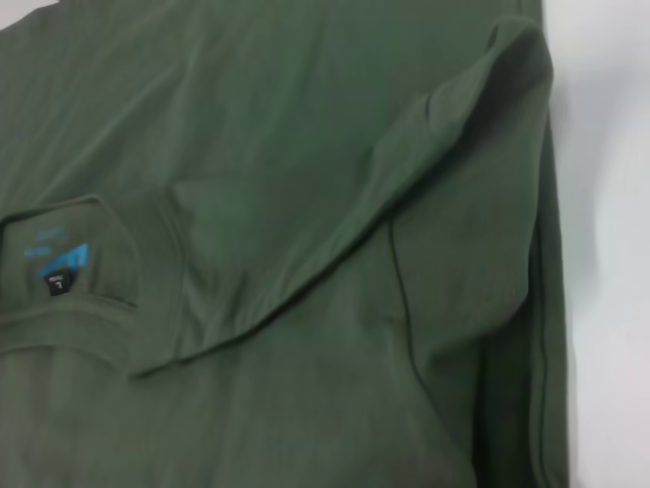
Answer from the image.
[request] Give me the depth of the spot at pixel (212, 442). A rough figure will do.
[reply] roughly 10 inches
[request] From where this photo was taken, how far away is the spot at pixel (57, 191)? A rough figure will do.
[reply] roughly 16 inches
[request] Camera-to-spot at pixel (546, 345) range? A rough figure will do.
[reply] roughly 8 inches
